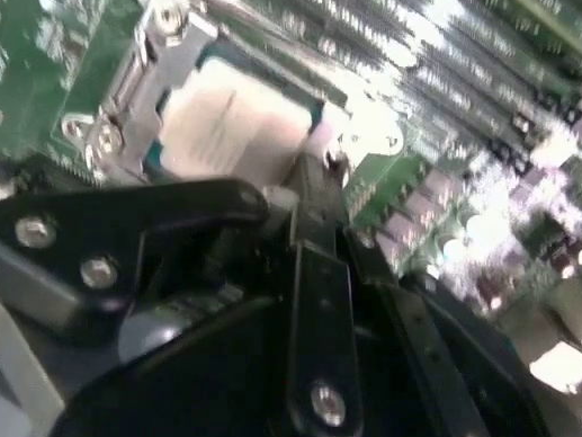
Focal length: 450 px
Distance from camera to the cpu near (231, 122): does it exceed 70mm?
yes

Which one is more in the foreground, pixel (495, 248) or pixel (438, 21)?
pixel (438, 21)

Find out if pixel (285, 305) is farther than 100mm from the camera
no

